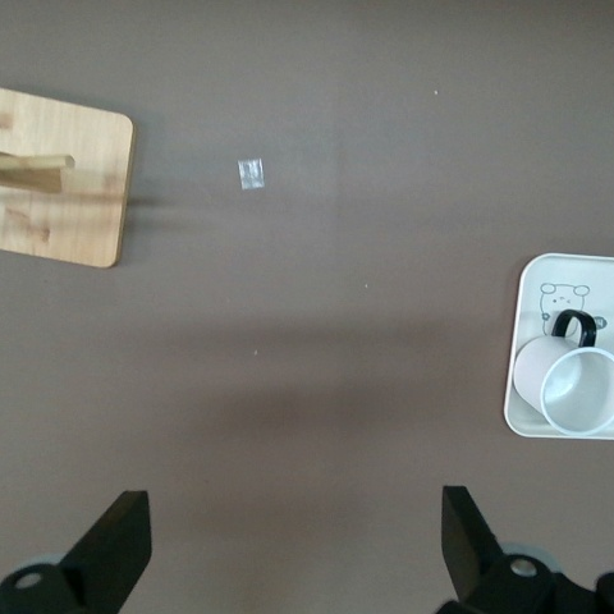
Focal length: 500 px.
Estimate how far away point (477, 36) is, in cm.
52.4
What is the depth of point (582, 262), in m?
0.571
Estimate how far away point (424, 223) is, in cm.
55.1
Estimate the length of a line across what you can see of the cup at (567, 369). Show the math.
Real size ≈ 11.4 cm
Opposite edges: (539, 338), (613, 419)
Apparent size = √((613 − 539)² + (419 − 338)²) = 110 px
